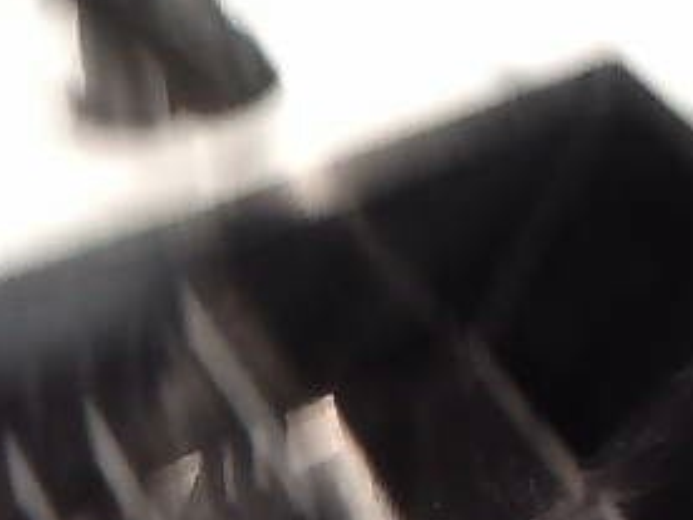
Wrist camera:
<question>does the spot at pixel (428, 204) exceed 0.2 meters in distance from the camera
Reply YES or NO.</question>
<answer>YES</answer>
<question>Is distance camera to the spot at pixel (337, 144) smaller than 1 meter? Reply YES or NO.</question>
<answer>YES</answer>
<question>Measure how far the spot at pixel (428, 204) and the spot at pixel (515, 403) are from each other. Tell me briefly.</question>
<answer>approx 0.173 meters</answer>
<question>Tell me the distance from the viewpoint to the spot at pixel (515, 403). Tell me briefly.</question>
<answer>0.644 meters.</answer>
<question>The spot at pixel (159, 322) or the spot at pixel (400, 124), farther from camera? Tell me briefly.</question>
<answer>The spot at pixel (400, 124) is further away.</answer>
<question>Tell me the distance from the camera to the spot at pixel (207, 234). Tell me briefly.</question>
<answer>The camera is 0.429 meters from the spot at pixel (207, 234).</answer>
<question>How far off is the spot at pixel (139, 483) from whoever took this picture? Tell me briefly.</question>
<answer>About 0.426 meters.</answer>
